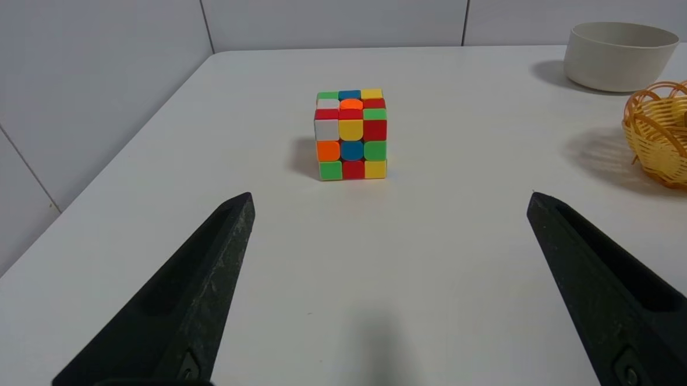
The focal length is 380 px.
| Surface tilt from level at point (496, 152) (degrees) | 0 |
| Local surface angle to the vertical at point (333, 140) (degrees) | 1 |
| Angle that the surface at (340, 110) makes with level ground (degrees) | 3 |
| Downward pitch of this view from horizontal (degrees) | 37 |
